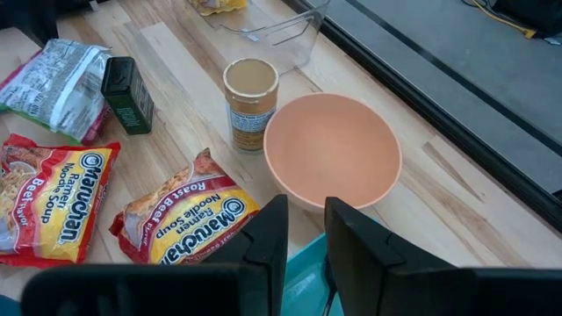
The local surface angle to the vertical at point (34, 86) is 85 deg.
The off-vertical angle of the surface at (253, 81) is 73 deg.
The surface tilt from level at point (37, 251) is 36 deg.
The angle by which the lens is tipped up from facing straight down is 31 deg.
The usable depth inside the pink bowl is 63 mm.
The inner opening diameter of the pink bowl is 137 mm.
